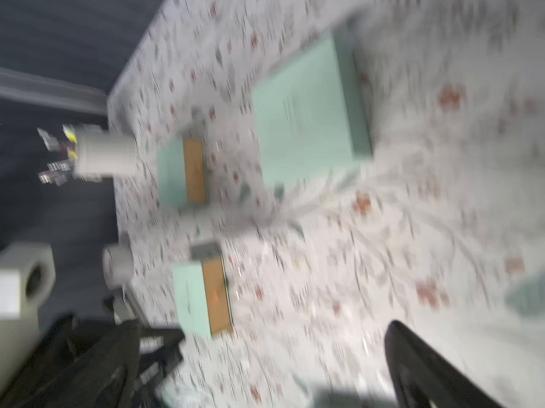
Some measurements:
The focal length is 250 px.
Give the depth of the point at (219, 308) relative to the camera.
33.7 centimeters
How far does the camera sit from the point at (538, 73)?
14.2 centimeters
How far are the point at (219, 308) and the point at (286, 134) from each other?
23.8 centimeters
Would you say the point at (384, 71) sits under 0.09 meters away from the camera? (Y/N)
N
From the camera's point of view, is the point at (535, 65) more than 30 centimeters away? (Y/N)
N
